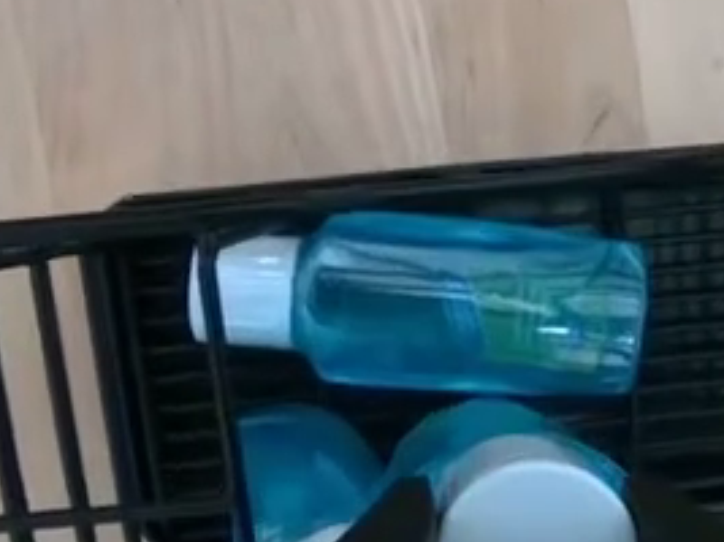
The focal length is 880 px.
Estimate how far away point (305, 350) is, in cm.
17.7
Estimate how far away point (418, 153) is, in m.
0.20
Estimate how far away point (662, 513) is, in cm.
9.2
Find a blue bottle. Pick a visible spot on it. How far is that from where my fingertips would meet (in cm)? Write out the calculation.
Where the fingertips would meet: at (525, 511), depth: about 10.9 cm
Blue bottle: at (421, 302), depth: about 17.3 cm
Forward = object depth - fingertip depth = 17.3 - 10.9 = 6.4 cm
Right of the fingertips: about -1.4 cm
Down from the fingertips: about -3.0 cm
Distance = sqrt(forward^2 + right^2 + down^2) = sqrt(6.4^2 + (-1.4)^2 + (-3.0)^2) = 7.2 cm
